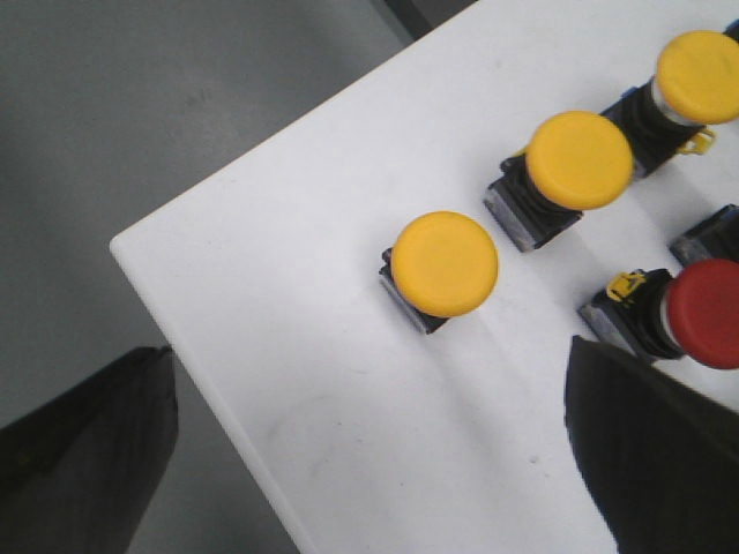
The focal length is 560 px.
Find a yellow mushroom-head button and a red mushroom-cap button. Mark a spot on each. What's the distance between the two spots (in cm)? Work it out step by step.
Yellow mushroom-head button: at (699, 62), depth ≈ 21.8 cm
Red mushroom-cap button: at (704, 293), depth ≈ 19.8 cm
Offset in the image plane ≈ 8.7 cm
Depth offset = 21.8 - 19.8 = 2.0 cm
Total distance = √(offset in the image plane² + depth offset²) = √(8.7² + 2.0²) = 8.9 cm
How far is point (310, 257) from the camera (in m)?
0.276
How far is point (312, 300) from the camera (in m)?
0.272
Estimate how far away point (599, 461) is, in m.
0.095
